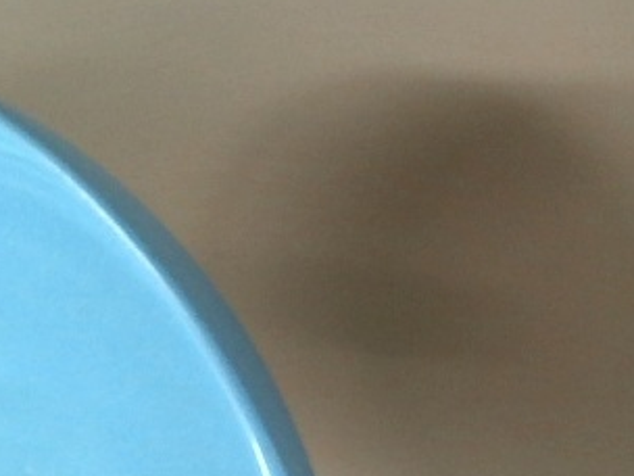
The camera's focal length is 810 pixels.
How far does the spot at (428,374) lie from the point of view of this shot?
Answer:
32.1 centimetres
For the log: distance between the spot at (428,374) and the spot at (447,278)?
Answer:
4.4 centimetres
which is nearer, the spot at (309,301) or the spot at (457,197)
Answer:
The spot at (457,197)
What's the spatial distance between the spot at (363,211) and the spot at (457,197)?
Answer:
3.9 centimetres
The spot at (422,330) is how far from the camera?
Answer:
31.6 centimetres
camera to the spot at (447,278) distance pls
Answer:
30.2 centimetres
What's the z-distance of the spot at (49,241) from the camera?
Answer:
17.6 centimetres
